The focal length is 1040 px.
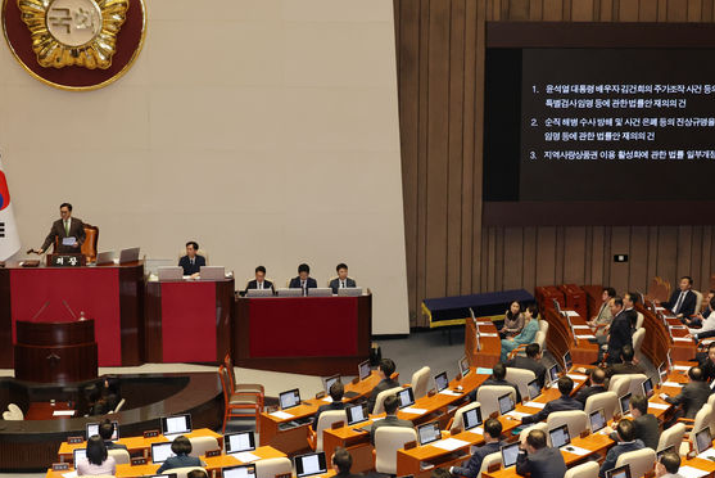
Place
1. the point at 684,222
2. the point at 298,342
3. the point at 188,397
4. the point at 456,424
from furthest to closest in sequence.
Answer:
the point at 684,222, the point at 298,342, the point at 188,397, the point at 456,424

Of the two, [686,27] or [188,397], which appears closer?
[188,397]

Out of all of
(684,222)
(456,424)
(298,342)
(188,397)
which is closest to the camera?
(456,424)

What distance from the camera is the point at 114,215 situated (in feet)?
50.1

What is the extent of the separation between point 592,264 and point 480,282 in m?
1.94

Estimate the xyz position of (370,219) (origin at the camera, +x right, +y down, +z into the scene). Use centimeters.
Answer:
(20, -30, 1575)

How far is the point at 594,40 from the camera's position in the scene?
16.2 meters

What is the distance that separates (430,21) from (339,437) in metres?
8.90

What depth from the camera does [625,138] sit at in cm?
1648

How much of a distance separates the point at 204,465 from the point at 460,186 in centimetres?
919

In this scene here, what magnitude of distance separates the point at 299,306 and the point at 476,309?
10.9 feet

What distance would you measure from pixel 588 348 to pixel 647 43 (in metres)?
5.84

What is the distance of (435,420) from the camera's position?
10.3 m

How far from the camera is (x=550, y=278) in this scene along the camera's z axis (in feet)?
56.8

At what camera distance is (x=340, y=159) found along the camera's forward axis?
15544 millimetres

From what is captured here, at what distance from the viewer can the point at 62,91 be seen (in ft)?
49.2

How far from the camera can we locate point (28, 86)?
49.0 ft

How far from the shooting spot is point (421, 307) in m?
17.2

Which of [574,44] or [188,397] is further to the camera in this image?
[574,44]

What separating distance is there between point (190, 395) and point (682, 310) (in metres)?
7.21

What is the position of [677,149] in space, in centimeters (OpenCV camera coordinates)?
(509, -142, 1646)

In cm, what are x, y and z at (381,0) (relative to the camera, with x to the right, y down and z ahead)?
(36, -349, 1529)

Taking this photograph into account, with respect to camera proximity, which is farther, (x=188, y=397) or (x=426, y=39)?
(x=426, y=39)
